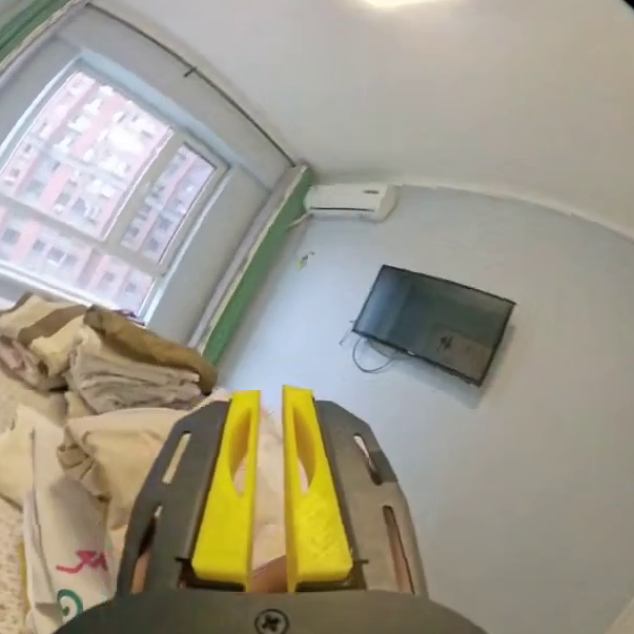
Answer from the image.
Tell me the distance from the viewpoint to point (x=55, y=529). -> approximately 165 mm
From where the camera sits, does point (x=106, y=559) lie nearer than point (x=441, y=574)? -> yes
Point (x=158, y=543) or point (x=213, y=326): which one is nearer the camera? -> point (x=158, y=543)
